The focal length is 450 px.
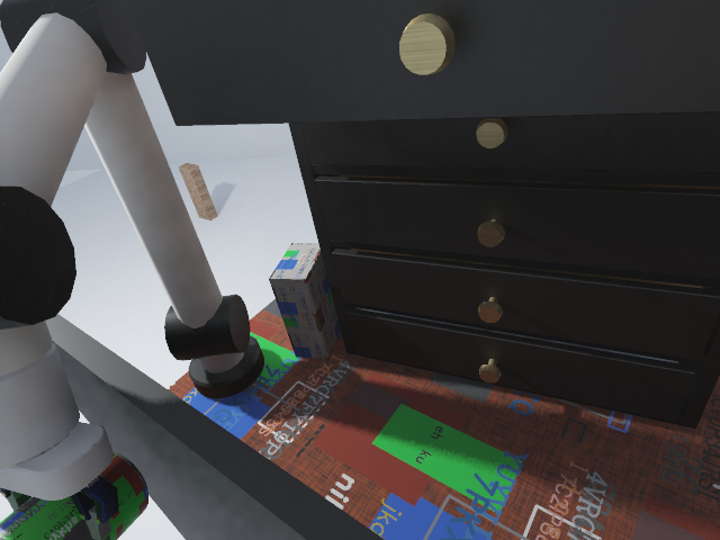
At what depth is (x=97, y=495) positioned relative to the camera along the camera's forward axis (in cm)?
32.0

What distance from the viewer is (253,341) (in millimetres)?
753

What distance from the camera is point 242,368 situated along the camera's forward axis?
705 millimetres

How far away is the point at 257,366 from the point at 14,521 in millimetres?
403

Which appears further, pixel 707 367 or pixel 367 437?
pixel 367 437

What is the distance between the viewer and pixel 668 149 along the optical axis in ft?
1.23

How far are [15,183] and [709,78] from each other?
41.4cm

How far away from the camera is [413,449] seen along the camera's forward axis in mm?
584

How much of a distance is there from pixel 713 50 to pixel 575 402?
0.51 metres

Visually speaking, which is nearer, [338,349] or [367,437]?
[367,437]

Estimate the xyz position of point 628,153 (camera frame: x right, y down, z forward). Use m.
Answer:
(0.233, -0.101, 0.388)

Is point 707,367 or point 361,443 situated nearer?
point 707,367

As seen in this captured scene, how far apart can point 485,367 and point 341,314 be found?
0.23m

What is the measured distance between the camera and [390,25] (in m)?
0.24

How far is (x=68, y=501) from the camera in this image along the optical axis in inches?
13.72

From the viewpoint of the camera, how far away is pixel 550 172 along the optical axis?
0.44m

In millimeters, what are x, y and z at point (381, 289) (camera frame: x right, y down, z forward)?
(30, 27, 608)
